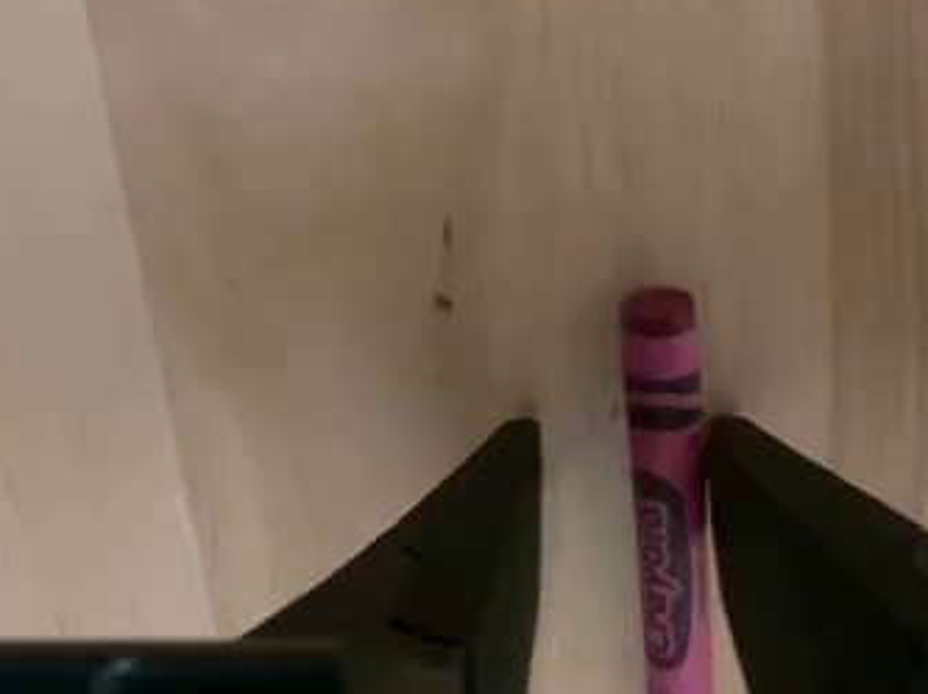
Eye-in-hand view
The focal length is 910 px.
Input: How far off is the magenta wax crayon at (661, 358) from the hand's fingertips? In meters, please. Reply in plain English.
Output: Right now, the magenta wax crayon at (661, 358) is 0.020 meters from the gripper tips.
